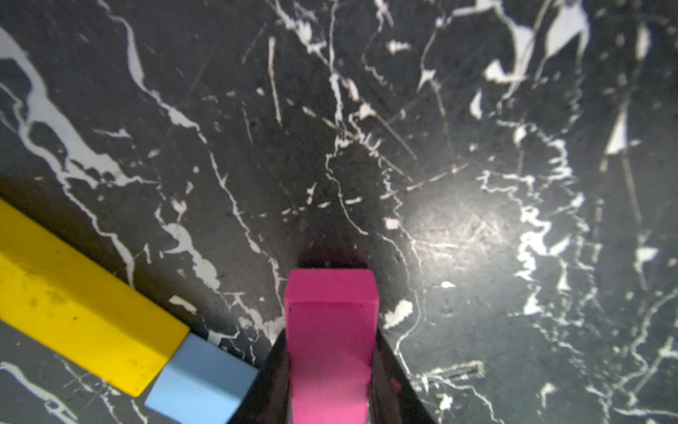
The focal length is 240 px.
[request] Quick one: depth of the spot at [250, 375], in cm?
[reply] 9.9 cm.
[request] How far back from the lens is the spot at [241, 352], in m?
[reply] 0.103 m.
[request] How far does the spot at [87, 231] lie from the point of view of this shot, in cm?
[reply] 8.6 cm.
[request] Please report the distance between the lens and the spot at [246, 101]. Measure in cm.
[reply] 6.7 cm.
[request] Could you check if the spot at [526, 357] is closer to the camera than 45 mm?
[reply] No.
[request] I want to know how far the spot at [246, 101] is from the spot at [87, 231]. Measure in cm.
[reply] 7.6 cm.
